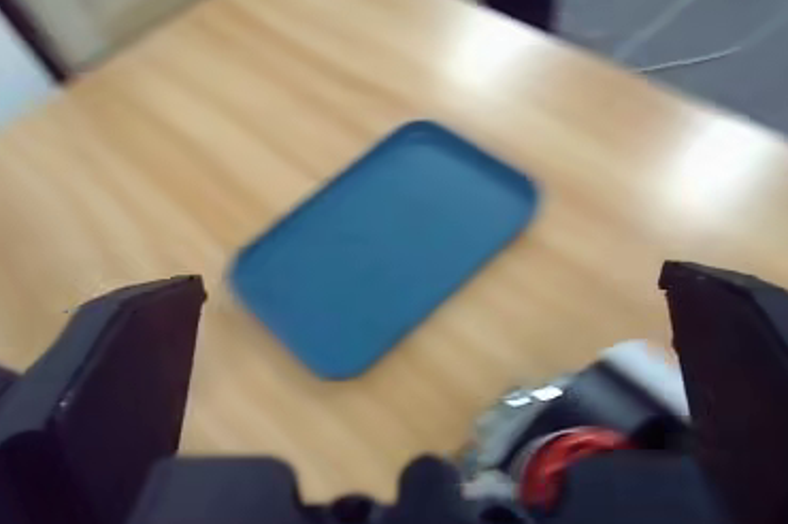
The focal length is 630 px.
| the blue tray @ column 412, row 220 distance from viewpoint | 0.534 meters |
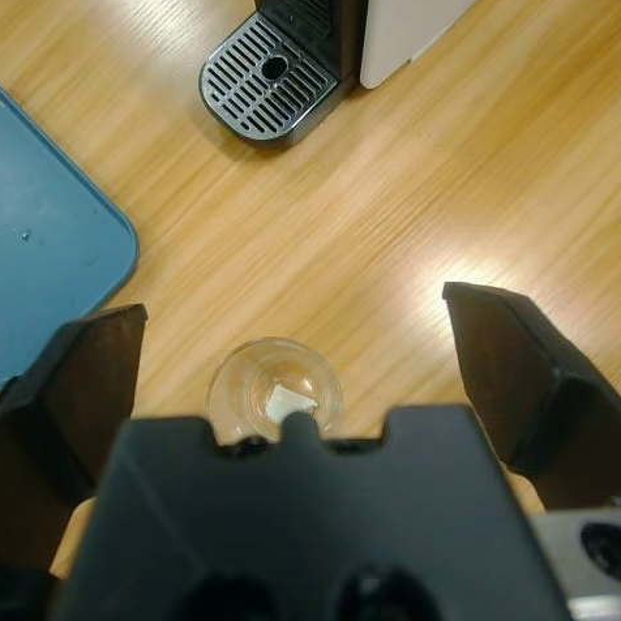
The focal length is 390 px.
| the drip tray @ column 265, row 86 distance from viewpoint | 0.267 meters |
